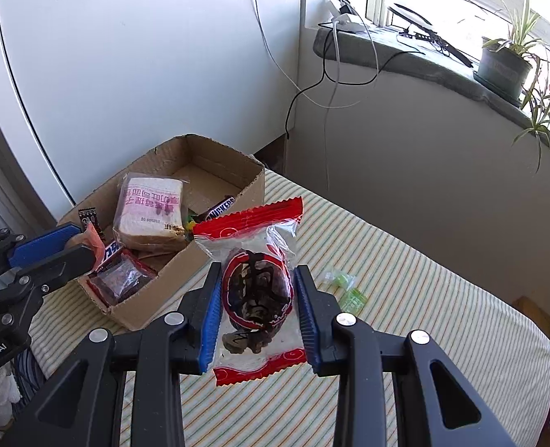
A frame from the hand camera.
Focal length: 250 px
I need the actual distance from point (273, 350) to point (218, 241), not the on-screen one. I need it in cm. 5.5 centimeters
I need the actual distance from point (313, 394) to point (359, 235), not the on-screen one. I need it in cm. 21.1 centimeters
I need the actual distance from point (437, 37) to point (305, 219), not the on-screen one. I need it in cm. 90.2 centimeters
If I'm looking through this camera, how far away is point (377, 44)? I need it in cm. 42.8 centimeters
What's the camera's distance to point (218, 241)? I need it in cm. 11.4 centimeters
